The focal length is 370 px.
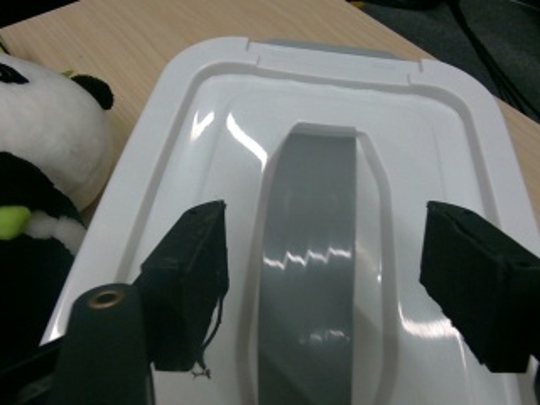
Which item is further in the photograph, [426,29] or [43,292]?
[426,29]

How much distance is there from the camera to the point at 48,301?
18.2 centimetres

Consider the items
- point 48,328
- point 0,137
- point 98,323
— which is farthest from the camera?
point 0,137

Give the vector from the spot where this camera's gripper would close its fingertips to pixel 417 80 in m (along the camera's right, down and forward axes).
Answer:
(0.083, -0.088, 0.127)

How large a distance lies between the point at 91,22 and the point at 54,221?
0.300 meters

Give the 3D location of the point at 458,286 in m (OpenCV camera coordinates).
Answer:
(0.047, 0.021, 0.089)

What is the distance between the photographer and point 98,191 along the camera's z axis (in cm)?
26.6

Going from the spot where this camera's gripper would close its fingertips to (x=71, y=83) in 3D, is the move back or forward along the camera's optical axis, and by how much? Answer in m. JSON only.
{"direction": "forward", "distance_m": 0.145}

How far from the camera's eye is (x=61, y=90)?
241mm

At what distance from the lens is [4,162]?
18.3cm

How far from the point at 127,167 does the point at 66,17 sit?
0.305m

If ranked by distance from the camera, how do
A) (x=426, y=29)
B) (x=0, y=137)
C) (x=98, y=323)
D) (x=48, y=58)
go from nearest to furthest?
(x=98, y=323)
(x=0, y=137)
(x=48, y=58)
(x=426, y=29)

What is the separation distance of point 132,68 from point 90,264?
259 millimetres

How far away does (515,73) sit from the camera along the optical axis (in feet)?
4.393

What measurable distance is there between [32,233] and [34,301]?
0.106 feet

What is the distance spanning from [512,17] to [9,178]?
6.399 feet

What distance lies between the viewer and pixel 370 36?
412mm

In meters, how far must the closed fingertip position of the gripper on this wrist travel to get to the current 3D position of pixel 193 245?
0.043

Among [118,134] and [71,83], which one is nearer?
[71,83]

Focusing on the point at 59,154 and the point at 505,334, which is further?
the point at 59,154

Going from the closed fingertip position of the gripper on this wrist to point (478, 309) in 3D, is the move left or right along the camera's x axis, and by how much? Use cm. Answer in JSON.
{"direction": "right", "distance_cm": 3.2}

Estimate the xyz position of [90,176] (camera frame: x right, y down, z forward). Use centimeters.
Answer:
(-11.7, -1.7, 24.7)

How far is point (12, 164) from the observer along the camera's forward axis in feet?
0.607

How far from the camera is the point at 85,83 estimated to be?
272mm

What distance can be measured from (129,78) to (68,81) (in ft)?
0.386

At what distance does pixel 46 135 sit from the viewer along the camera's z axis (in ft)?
0.722

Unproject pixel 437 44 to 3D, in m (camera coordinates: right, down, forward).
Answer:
(0.666, -0.626, 1.407)
